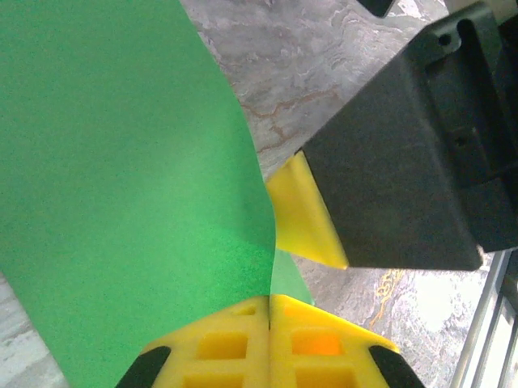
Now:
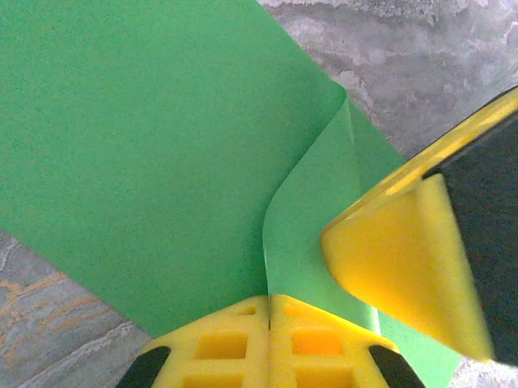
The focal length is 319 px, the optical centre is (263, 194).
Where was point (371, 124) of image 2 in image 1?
[220, 72]
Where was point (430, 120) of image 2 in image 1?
[270, 74]
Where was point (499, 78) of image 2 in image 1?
[327, 49]
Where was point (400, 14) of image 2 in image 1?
out of view
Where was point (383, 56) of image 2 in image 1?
[228, 23]
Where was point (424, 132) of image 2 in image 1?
[265, 81]
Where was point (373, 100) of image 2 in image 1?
[221, 55]
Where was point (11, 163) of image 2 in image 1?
out of view
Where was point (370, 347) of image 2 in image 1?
on the gripper
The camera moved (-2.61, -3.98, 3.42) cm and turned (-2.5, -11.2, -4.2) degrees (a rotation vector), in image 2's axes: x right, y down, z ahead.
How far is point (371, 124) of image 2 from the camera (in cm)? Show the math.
Match in image 1: (220, 72)
Lens distortion: small
Corrected for the turn = (220, 72) rotated by (2.5, 11.2, 4.2) degrees = (292, 56)
Parallax in x = 292 - 371 = -79 px
Pixels from centre = 292 - 263 = 29 px
Depth = (focal length × move right - pixels from centre × move ahead) / parallax = (319 × (-2.61) - 29 × 3.42) / (-79) = (-832.59 - 99.18) / (-79) = -931.77 / (-79) = 11.8 cm
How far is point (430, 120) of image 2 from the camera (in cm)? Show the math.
Match in image 1: (270, 74)
Lens distortion: small
Corrected for the turn = (270, 74) rotated by (2.5, 11.2, 4.2) degrees = (344, 58)
Parallax in x = 344 - 430 = -86 px
Pixels from centre = 344 - 263 = 81 px
Depth = (focal length × move right - pixels from centre × move ahead) / parallax = (319 × (-2.61) - 81 × 3.42) / (-86) = (-832.59 - 277.02) / (-86) = -1109.61 / (-86) = 12.9 cm
